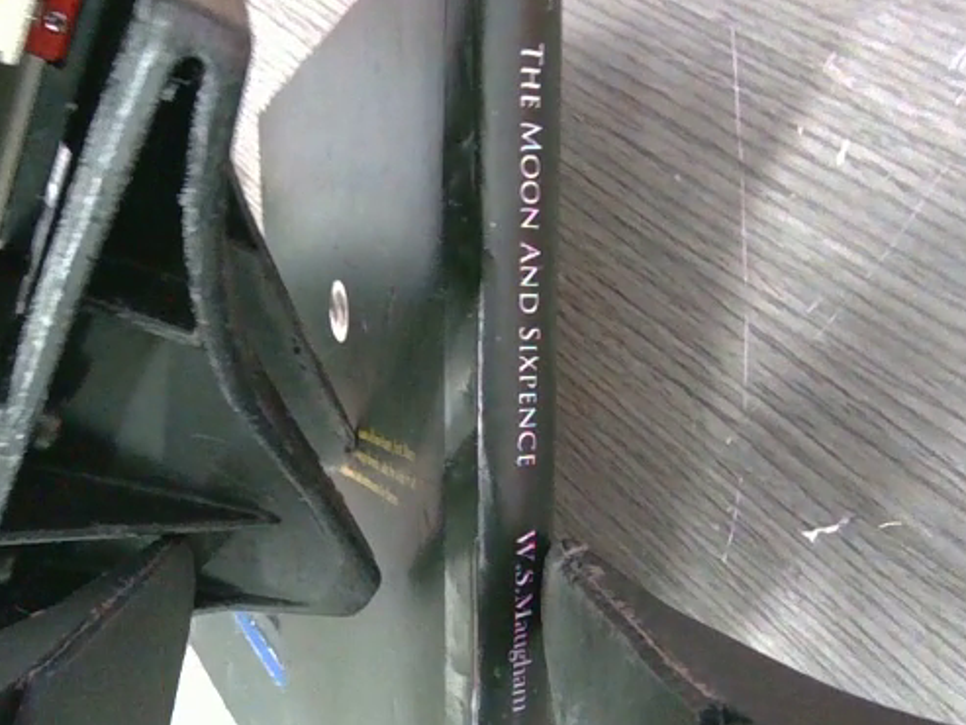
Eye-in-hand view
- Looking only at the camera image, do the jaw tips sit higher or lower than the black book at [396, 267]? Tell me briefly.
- The jaw tips are lower in the camera image.
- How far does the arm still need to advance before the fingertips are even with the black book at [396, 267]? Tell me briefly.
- The approach-axis offset between the TCP and the black book at [396, 267] is 49 mm.
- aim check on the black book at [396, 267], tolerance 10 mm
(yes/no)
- No
